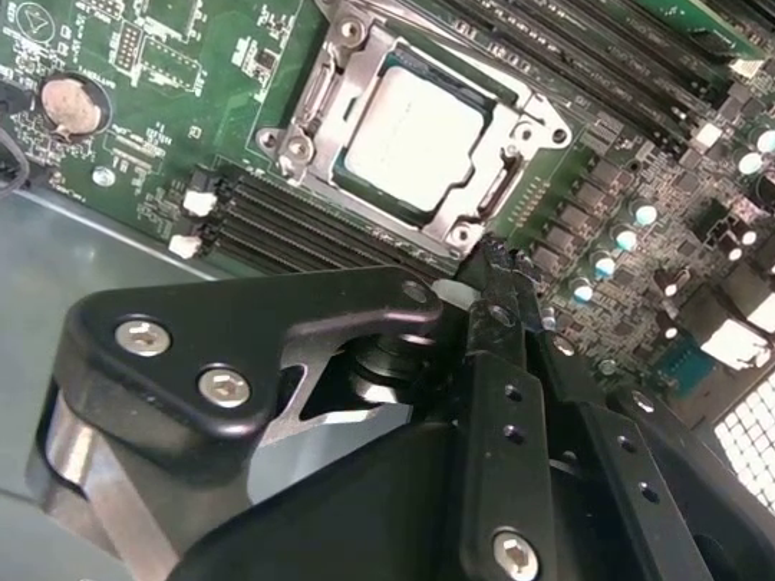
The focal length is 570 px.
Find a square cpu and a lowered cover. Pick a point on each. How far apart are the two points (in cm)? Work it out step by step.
Square cpu: at (418, 138), depth ≈ 20.5 cm
Lowered cover: at (327, 98), depth ≈ 20.1 cm
Offset in the image plane ≈ 3.4 cm
Depth offset = 20.5 − 20.1 = 0.4 cm
Distance = √(offset in the image plane² + depth offset²) = √(3.4² + 0.4²) = 3.4 cm
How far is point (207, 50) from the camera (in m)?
0.198
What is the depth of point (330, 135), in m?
0.207
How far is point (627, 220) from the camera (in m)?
0.229
